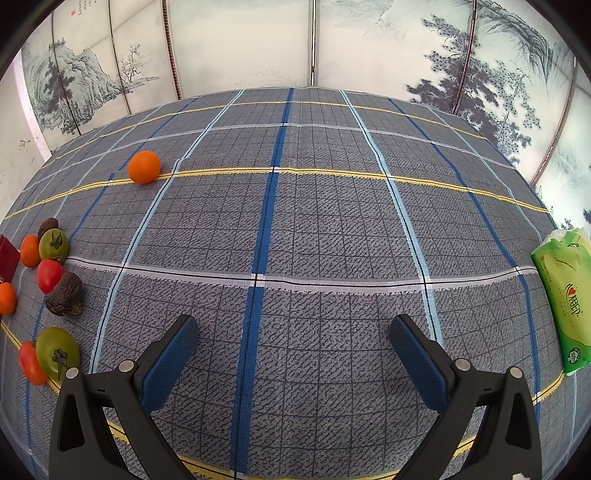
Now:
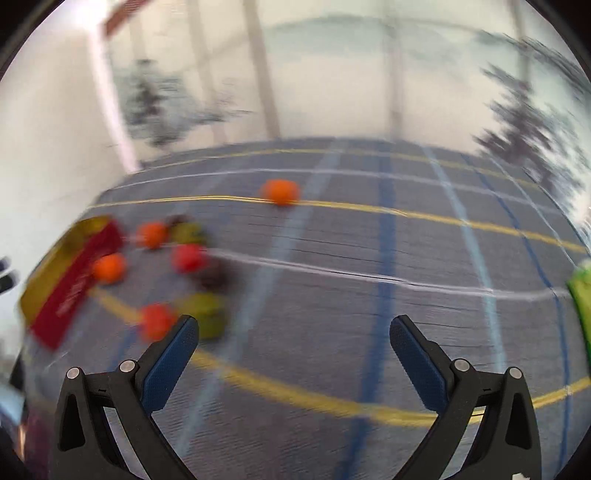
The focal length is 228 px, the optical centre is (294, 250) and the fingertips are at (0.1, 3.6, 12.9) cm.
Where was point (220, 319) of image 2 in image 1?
[66, 360]
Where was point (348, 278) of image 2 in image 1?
[206, 285]
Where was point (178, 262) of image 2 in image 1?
[39, 285]
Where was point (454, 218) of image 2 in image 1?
[374, 171]
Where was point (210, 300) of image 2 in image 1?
[57, 333]
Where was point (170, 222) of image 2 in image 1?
[39, 232]
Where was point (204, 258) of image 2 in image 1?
[57, 276]
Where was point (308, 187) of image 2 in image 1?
[184, 153]
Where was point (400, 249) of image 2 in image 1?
[289, 227]
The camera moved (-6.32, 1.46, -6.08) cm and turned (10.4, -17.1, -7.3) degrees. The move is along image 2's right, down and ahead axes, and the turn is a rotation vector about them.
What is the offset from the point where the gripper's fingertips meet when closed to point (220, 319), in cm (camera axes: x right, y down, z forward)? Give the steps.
Match in image 1: (66, 360)
Lens distortion: too large to triangulate
Estimated depth: about 15.8 cm
Right of the camera: about -5.5 cm
Down from the camera: about 5.1 cm
Offset = (right, down, depth) - fingertips = (-5.5, 5.1, 15.8) - (0.1, 3.6, 12.9) = (-5.6, 1.5, 2.9) cm
Would the fingertips close on that exact spot? no
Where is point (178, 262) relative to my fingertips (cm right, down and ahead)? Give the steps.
Match in image 1: (39, 285)
Lens distortion: too large to triangulate
Estimated depth: about 20.8 cm
Right of the camera: about -11.7 cm
Down from the camera: about 1.2 cm
Offset = (right, down, depth) - fingertips = (-11.7, 1.2, 20.8) - (0.1, 3.6, 12.9) = (-11.8, -2.4, 7.9) cm
Would the fingertips close on that exact spot? no
